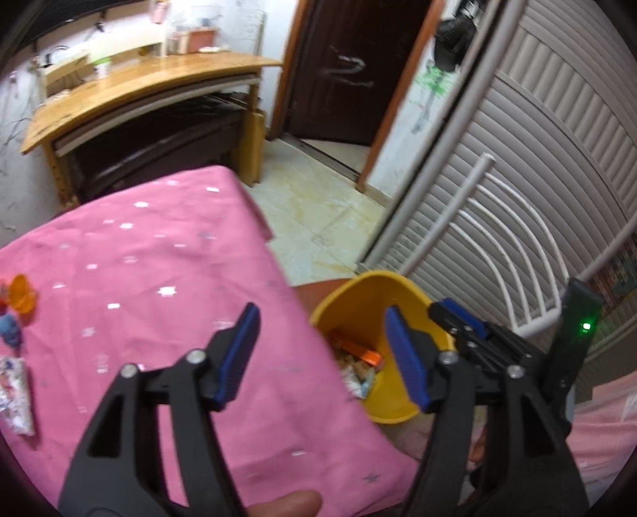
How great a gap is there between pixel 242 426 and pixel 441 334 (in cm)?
34.4

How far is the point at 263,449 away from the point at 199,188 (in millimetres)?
265

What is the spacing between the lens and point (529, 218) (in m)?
0.557

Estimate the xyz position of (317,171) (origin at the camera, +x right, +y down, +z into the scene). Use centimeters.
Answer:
(-3.5, -56.2, 167.8)

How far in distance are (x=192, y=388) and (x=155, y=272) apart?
0.166 metres

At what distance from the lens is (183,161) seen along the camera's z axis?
904mm

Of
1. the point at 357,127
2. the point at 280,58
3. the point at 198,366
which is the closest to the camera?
the point at 198,366

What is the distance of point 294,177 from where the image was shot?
1.572 meters

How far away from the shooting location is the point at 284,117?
1.712 meters

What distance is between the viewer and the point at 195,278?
7.47 inches

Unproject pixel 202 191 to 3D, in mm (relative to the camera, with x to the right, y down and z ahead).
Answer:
(-137, -67, 250)

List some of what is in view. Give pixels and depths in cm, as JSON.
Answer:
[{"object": "pink star-printed cloth", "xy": [159, 278], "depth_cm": 17.9}]

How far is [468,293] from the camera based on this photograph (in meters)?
0.853

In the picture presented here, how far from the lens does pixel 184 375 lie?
0.062 meters

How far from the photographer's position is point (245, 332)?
0.094m

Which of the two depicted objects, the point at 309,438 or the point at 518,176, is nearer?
the point at 309,438

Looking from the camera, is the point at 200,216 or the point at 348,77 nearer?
the point at 200,216

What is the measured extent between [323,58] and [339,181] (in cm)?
95.5
